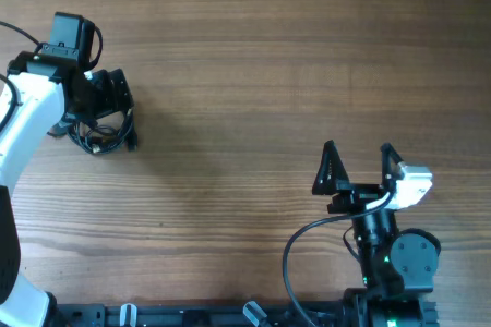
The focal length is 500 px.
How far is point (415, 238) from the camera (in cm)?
59.5
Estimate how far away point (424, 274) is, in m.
0.579
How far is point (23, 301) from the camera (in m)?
0.609
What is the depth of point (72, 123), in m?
0.781
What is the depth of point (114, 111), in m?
0.777
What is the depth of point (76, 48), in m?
0.676
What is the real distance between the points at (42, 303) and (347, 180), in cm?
44.5
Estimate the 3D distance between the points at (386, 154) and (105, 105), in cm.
43.6
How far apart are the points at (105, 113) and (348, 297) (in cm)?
45.3
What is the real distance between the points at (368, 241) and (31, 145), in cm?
46.5
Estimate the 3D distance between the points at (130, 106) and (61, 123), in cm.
11.1
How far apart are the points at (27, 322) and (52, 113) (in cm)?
27.3
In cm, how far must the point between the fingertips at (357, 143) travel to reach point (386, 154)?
5.2
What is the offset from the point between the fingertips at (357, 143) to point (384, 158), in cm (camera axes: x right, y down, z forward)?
4.6, 2.3, 1.2
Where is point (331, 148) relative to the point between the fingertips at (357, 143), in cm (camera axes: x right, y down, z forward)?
-4.8, 0.8, -2.8
